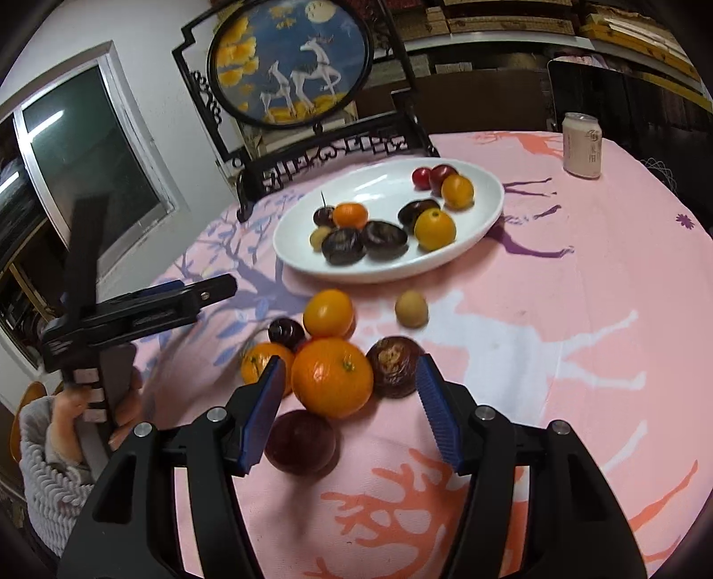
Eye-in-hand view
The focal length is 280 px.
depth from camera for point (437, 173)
28.7cm
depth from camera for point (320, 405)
13.3cm
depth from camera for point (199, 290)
16.7cm
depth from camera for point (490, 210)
22.9cm
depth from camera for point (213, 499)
4.3cm
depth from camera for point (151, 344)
29.2cm
